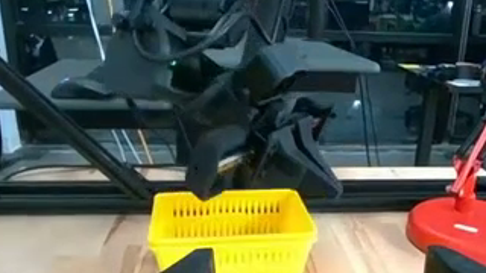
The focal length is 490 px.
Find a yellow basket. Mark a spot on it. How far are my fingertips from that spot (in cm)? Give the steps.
Where the fingertips would meet: pixel (327, 264), depth: about 10.9 cm
Yellow basket: pixel (248, 210), depth: about 52.1 cm
Ahead = object depth - fingertip depth = 52.1 - 10.9 = 41.2 cm
Right of the fingertips: about -4.4 cm
Down from the fingertips: about 1.2 cm
Distance = sqrt(ahead^2 + right^2 + down^2) = sqrt(41.2^2 + (-4.4)^2 + 1.2^2) = 41.5 cm
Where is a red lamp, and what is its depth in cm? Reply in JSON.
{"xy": [457, 222], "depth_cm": 58.1}
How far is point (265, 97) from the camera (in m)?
0.45
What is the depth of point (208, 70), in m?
0.43
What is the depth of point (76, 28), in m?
3.37
